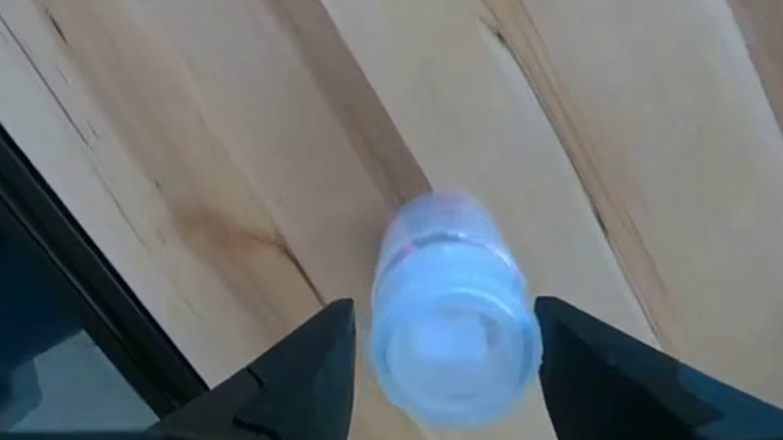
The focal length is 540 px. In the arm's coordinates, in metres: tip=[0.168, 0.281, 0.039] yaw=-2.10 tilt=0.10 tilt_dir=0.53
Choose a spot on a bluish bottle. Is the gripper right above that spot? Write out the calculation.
Bluish bottle: pixel (453, 341)
Going straight down, the gripper lands at: (453, 317)
Gap right in the image ≈ 0.000 m
Gap up in the image ≈ 0.007 m (measured in the arm's xy plane; from this camera angle, the point appears below the landing spot)
Image right, in the arm's axes = (cos(yaw), sin(yaw)) = (cos(-2.10), sin(-2.10)) = (-0.505, -0.863)
Image up, in the arm's axes = (-sin(yaw), cos(yaw)) = (0.863, -0.505)
Move = gap right × image right + gap up × image up = 0.000 × (-0.505, -0.863) + 0.007 × (0.863, -0.505) = (0.006, -0.004) m
New position = tip + move = (0.168, 0.281) + (0.006, -0.004) = (0.174, 0.277) m
Distance to move = √(0.006² + (-0.004)²) = 0.007 m
Lined up (within 0.02 m)? 0.007 < 0.02, so yes
